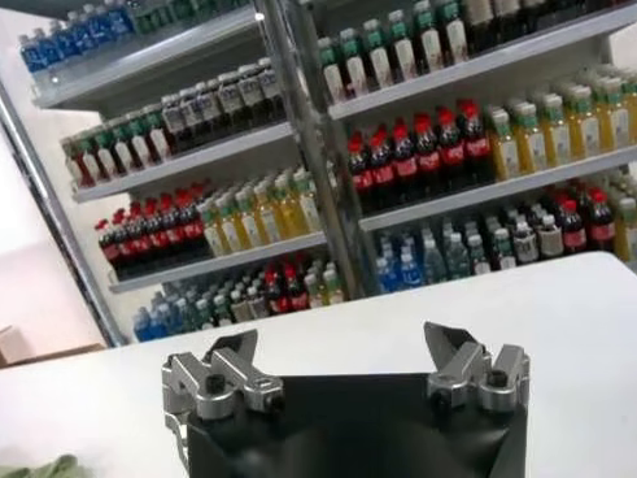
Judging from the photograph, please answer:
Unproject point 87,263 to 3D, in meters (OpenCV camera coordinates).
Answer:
(-1.267, 0.132, 2.391)

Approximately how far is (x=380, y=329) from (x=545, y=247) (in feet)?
3.004

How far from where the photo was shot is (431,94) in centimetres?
146.6

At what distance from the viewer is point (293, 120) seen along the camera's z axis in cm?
122.3

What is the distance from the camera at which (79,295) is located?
97.40 inches

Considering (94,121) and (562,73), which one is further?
(94,121)

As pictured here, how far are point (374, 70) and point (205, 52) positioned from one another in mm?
604

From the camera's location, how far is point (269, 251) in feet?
4.753

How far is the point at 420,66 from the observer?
1269mm

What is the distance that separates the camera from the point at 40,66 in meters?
1.518

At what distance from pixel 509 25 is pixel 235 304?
1228mm

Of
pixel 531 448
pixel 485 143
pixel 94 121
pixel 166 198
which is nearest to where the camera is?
pixel 531 448

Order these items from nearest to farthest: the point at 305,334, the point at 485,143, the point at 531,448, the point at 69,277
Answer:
1. the point at 531,448
2. the point at 305,334
3. the point at 485,143
4. the point at 69,277

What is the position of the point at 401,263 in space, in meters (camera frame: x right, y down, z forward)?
(0.274, 0.079, 1.403)

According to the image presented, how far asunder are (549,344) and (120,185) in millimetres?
1459

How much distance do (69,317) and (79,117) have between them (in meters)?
1.169

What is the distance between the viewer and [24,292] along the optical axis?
2.547 m

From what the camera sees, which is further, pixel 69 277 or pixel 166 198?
pixel 69 277

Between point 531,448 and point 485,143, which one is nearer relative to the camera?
point 531,448

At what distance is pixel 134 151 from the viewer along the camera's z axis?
152.2cm

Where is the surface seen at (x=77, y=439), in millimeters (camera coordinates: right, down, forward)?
(-313, 260, 560)

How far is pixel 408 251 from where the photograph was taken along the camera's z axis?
142.0cm

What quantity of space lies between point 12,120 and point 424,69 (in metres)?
2.100
